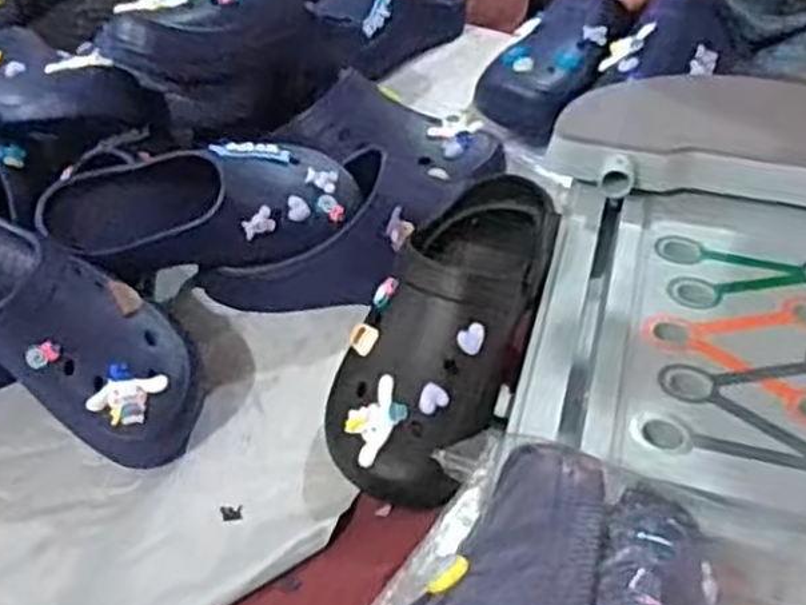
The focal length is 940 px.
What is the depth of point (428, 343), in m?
0.64
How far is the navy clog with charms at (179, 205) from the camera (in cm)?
75.5
